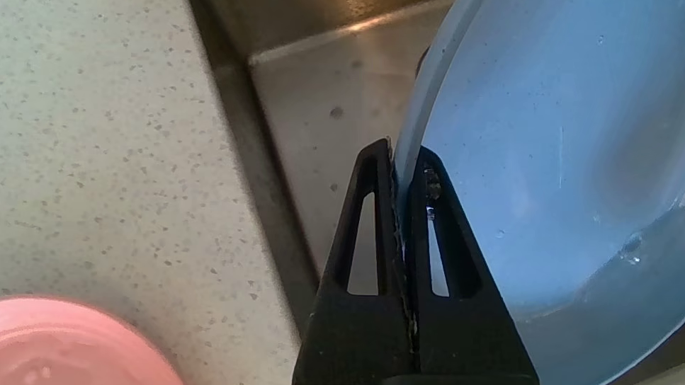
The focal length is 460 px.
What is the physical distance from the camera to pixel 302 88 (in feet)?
1.700

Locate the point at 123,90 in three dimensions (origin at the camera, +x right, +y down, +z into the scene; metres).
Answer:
(-0.139, -0.065, 0.292)

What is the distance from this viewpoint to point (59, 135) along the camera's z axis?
0.285 meters

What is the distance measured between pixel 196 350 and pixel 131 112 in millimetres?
151

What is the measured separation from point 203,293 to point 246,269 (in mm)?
28

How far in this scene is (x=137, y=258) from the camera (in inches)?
10.77

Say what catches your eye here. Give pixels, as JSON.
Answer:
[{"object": "blue plate", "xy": [602, 129]}]

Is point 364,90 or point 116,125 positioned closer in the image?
point 116,125

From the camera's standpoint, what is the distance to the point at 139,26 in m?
0.299

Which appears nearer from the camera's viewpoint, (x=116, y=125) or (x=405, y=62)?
(x=116, y=125)

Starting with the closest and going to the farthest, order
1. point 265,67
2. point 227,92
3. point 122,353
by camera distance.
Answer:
point 122,353
point 227,92
point 265,67

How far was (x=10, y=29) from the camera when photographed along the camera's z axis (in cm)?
29.7

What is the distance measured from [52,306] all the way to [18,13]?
0.644 ft

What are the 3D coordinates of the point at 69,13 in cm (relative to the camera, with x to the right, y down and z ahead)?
(-18.0, -11.8, 29.9)

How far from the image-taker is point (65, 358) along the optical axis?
257mm

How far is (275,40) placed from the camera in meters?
0.508

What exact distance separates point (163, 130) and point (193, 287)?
0.099 meters

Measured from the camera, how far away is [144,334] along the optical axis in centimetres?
26.7
